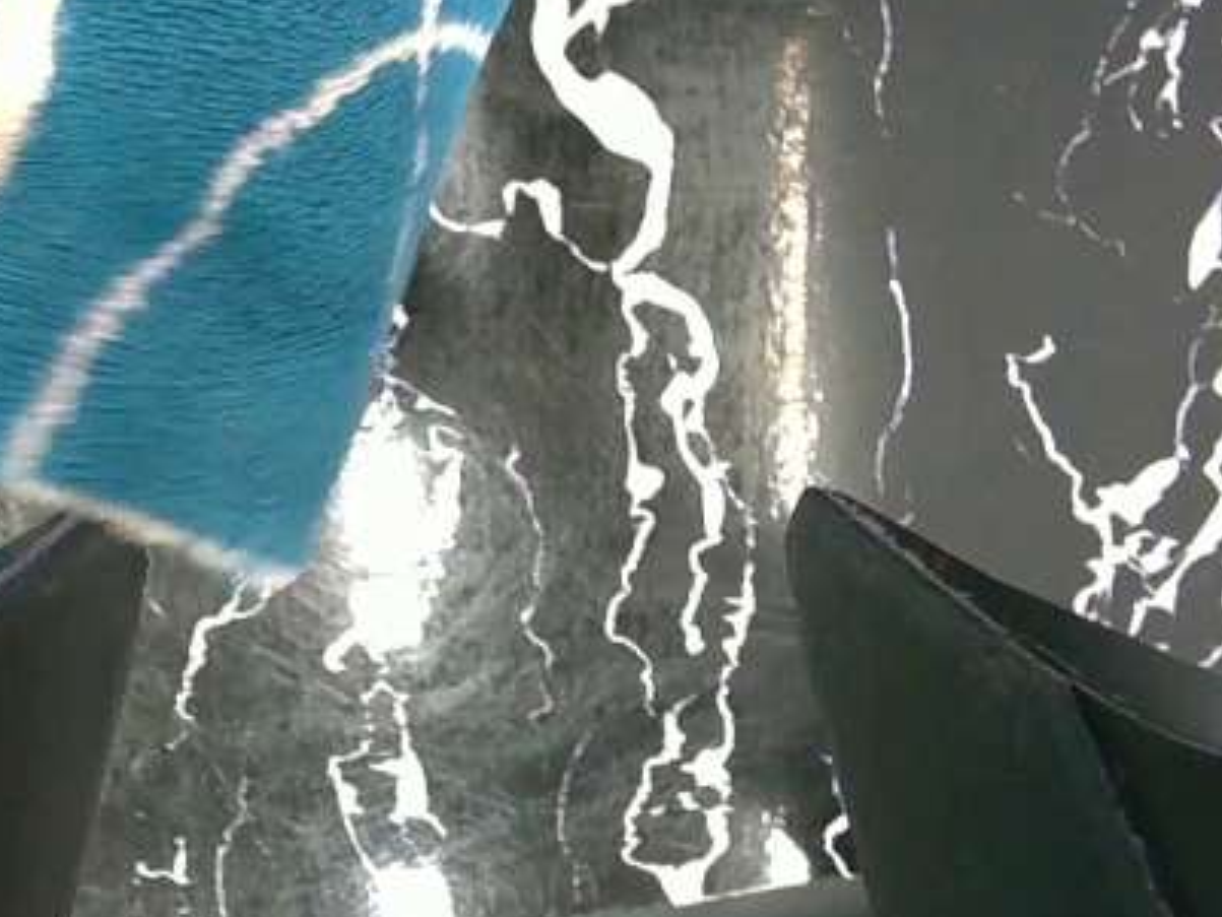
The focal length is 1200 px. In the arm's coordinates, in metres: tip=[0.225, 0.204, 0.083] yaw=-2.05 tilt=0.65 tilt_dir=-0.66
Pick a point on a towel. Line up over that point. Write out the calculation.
Towel: pixel (1, 1)
Spot straight below the gripper: (415, 377)
Error right in the image ≈ -0.056 m
Error up in the image ≈ 0.064 m
Image right, in the arm's axes = (cos(yaw), sin(yaw)) = (cos(-2.05), sin(-2.05)) = (-0.461, -0.887)
Image up, in the arm's axes = (-sin(yaw), cos(yaw)) = (0.887, -0.461)
Move = error right × image right + error up × image up = -0.056 × (-0.461, -0.887) + 0.064 × (0.887, -0.461) = (0.083, 0.020) m
Target = tip + move = (0.225, 0.204) + (0.083, 0.020) = (0.308, 0.224) m
Distance to move = √(0.083² + 0.020²) = 0.085 m
Lined up before the move (within 0.02 m)? 0.085 ≥ 0.02, so no
